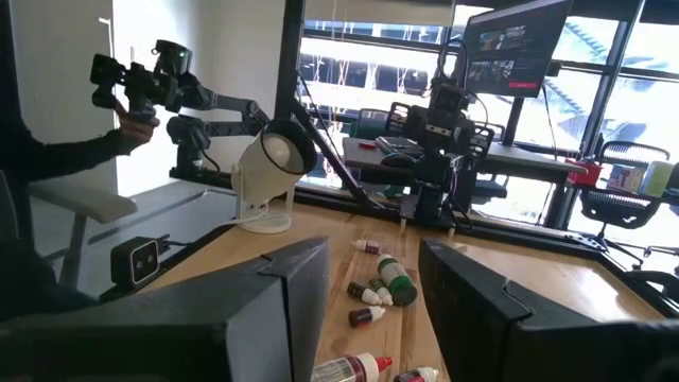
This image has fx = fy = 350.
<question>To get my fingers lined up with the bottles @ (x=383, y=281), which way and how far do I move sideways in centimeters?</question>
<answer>4.1 right</answer>
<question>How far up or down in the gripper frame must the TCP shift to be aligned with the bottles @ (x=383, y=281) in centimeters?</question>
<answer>23.7 down</answer>
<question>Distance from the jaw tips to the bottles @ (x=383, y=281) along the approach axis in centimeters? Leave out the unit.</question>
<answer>31.6</answer>
